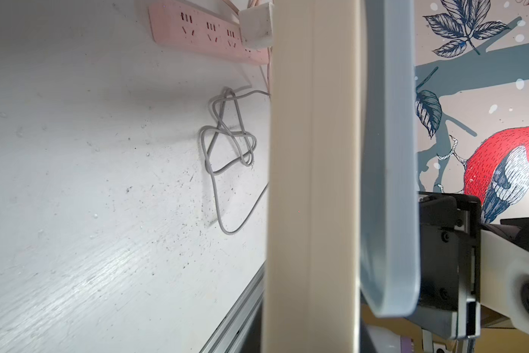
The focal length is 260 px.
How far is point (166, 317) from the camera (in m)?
0.29
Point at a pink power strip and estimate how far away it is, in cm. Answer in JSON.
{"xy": [185, 28], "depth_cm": 30.1}
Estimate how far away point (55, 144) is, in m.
0.20
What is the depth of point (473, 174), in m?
0.74
